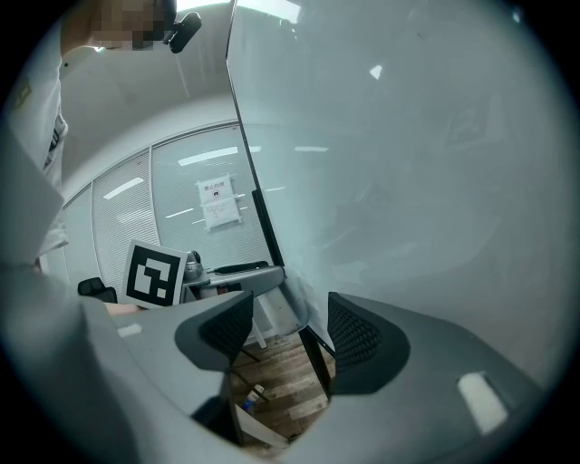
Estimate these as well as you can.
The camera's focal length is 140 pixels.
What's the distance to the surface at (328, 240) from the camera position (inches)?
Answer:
Approximately 4.9 in.
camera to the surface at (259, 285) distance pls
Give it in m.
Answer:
Approximately 0.154 m.
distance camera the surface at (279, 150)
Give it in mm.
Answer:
Approximately 154 mm.
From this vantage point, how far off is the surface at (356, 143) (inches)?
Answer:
Approximately 2.7 in.
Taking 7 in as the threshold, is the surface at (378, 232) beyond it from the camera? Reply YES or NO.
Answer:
NO.
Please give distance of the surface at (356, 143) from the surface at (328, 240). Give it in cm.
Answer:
Approximately 8.4 cm.
